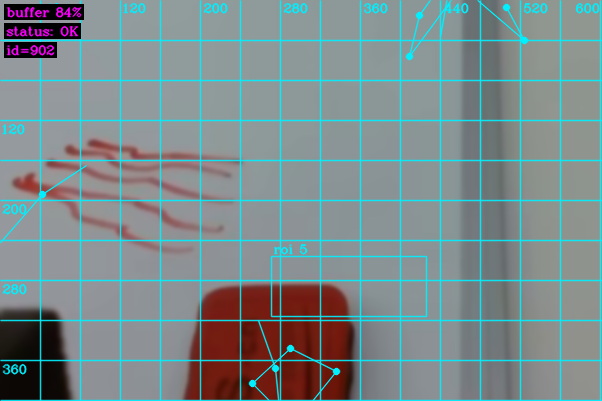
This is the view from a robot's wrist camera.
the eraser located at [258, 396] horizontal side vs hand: Left
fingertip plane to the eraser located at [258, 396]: 0.200 metres
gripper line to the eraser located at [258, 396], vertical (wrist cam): 0.165 metres down
